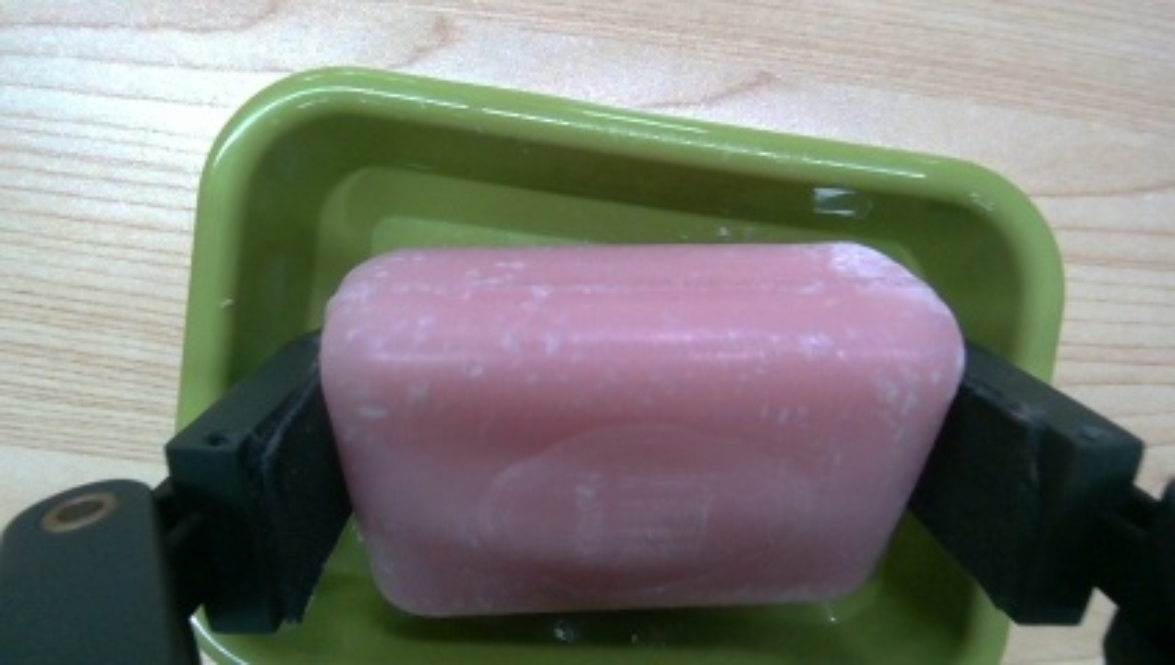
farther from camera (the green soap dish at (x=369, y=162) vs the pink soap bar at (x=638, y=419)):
the green soap dish
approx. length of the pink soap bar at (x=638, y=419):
6.8 centimetres
